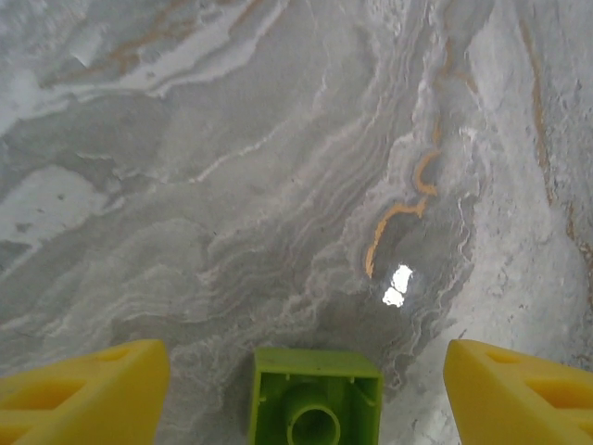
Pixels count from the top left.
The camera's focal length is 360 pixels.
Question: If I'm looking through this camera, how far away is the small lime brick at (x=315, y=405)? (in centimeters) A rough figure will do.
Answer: 9 cm

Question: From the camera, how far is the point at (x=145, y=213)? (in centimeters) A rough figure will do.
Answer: 11 cm

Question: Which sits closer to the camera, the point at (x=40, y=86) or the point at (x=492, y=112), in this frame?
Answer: The point at (x=40, y=86)

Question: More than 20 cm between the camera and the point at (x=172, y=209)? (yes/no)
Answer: No

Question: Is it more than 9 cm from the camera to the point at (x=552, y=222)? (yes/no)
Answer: Yes

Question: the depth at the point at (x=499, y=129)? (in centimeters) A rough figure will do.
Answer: 13 cm

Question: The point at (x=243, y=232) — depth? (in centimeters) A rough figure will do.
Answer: 11 cm

